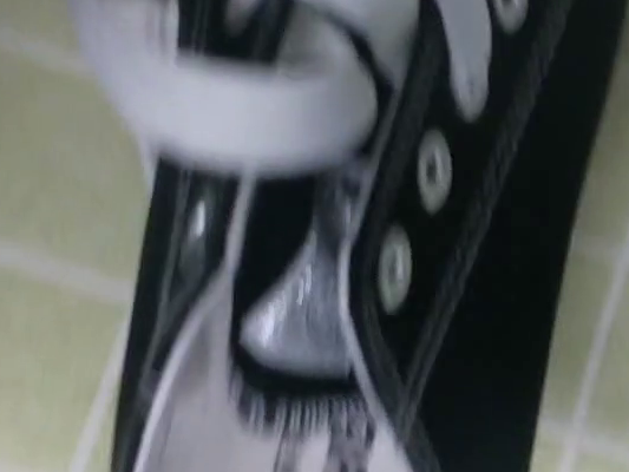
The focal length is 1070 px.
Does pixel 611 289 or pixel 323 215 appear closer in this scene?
pixel 323 215

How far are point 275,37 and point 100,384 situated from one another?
4.06 inches

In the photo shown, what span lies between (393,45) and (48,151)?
3.71 inches

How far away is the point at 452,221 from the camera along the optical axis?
0.170 m

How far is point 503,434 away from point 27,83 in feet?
0.389

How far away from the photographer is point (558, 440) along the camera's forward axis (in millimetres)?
228

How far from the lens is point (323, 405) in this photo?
0.587 feet

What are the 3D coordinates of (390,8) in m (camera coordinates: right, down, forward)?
(0.011, -0.033, 0.153)

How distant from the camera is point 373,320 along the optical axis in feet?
0.517

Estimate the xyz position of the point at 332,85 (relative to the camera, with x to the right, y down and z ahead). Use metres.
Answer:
(0.002, -0.020, 0.142)

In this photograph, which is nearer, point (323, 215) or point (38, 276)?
point (323, 215)

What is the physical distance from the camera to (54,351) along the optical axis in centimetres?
22.4

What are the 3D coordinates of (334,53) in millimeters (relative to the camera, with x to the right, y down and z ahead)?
(3, -25, 145)

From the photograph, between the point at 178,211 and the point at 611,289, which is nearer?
the point at 178,211

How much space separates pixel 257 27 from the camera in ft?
0.483

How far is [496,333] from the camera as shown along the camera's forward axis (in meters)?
0.178

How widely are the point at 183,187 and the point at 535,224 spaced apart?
0.217 ft

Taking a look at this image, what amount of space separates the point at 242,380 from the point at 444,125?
5.1cm

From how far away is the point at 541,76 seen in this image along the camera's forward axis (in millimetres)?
182

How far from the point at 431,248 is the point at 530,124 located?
32 millimetres

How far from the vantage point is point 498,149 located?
0.578 ft
